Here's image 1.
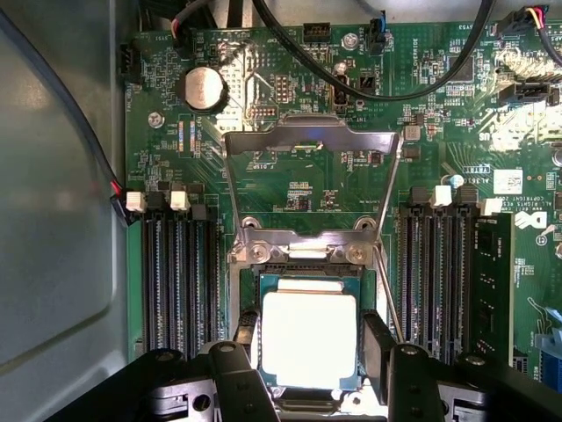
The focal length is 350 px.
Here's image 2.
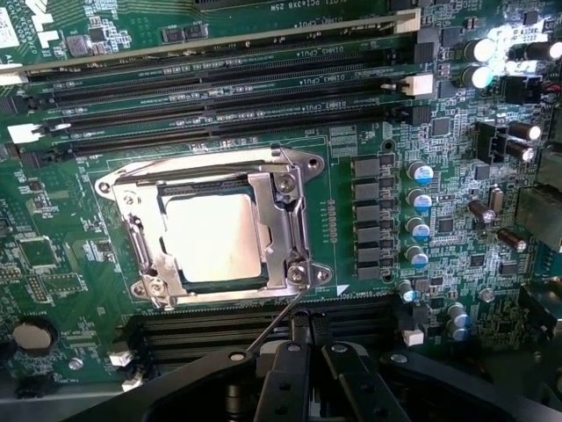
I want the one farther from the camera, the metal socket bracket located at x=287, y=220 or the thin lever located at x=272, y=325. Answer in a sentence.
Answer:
The thin lever lies farther out.
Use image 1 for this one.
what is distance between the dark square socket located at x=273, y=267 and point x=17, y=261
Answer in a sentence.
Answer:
They're about 9.9 cm apart.
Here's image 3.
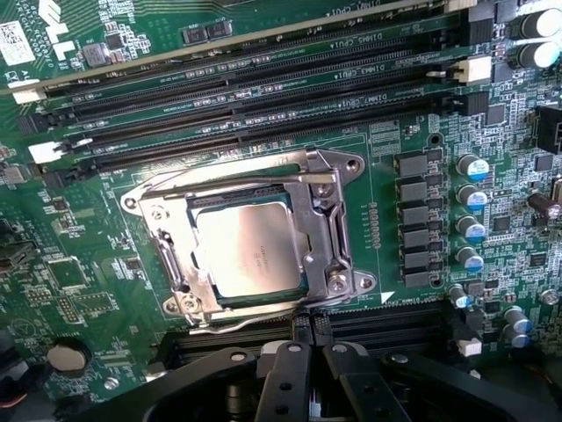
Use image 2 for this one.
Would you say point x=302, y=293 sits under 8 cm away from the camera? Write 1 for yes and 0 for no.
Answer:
0
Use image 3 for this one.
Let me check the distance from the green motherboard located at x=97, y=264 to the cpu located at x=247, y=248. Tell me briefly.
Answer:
Best guess: 7.5 cm.
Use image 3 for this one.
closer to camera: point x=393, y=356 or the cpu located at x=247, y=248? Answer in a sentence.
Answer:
Point x=393, y=356 is closer.
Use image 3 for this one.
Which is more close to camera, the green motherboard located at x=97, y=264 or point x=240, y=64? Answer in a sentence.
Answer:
Point x=240, y=64 is in front.
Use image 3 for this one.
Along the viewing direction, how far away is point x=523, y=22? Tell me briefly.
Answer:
About 11.4 cm.
